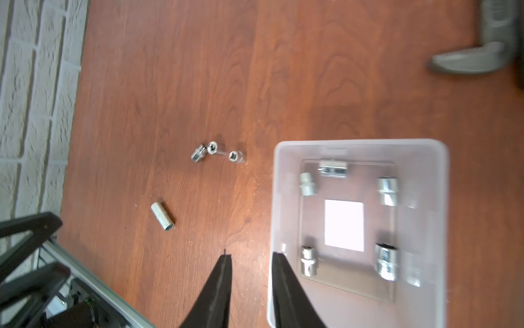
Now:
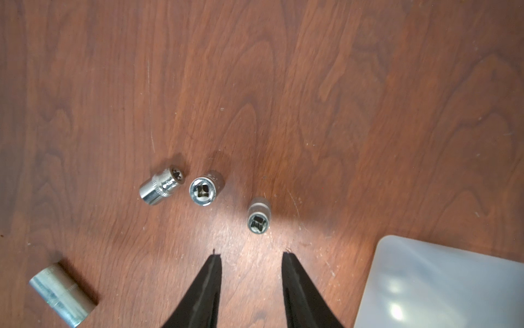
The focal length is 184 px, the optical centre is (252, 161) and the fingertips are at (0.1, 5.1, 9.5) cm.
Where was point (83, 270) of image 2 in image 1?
[170, 206]
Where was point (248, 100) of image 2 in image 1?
[232, 109]
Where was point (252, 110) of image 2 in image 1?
[234, 113]
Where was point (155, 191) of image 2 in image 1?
[196, 155]
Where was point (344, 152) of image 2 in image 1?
[275, 120]
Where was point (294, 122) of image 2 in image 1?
[252, 112]
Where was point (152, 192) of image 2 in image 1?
[195, 155]
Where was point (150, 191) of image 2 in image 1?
[194, 155]
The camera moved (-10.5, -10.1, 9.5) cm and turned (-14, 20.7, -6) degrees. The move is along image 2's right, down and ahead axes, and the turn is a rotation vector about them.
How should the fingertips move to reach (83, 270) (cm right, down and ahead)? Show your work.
In image 1: (170, 206)
Lens distortion: small
Corrected for the turn = (170, 206) rotated by (14, -20.7, 6) degrees = (71, 151)
Parallax in y = 151 - 270 = -119 px
Pixels from centre = 151 - 161 = -10 px
Depth = (focal length × move down - pixels from centre × move ahead) / parallax = (184 × (-10.1) - (-10) × 9.5) / (-119) = (-1858.4 - (-95)) / (-119) = -1763.4 / (-119) = 14.8 cm
Right of the camera ≈ -13.6 cm
Down from the camera ≈ 8.2 cm
From the fingertips = (right, down, depth) - fingertips = (-13.6, 8.2, 14.8) - (0.1, 5.1, 9.5) = (-13.7, 3.1, 5.3) cm
Would closing now pinch that exact spot? no
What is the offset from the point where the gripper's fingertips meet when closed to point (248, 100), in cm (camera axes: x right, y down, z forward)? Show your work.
In image 1: (232, 109)
Lens distortion: small
Corrected for the turn = (232, 109) rotated by (14, -20.7, 6) degrees = (161, 39)
Parallax in x = 161 - 248 = -87 px
Pixels from centre = 161 - 252 = -91 px
Depth = (focal length × move right - pixels from centre × move ahead) / parallax = (184 × (-10.5) - (-91) × 9.5) / (-87) = (-1932 - (-864.5)) / (-87) = -1067.5 / (-87) = 12.3 cm
Right of the camera ≈ -0.3 cm
Down from the camera ≈ -3.7 cm
From the fingertips = (right, down, depth) - fingertips = (-0.3, -3.7, 12.3) - (0.1, 5.1, 9.5) = (-0.4, -8.8, 2.8) cm
Would closing now pinch that exact spot? no
